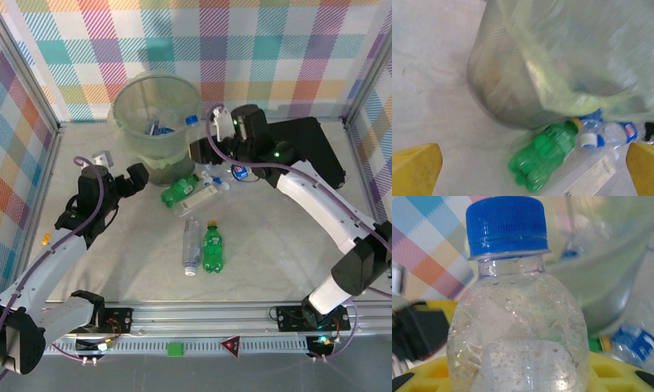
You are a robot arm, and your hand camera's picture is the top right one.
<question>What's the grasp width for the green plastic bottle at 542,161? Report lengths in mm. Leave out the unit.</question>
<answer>58</answer>
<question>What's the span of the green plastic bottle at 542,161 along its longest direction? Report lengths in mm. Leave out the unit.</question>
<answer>149</answer>
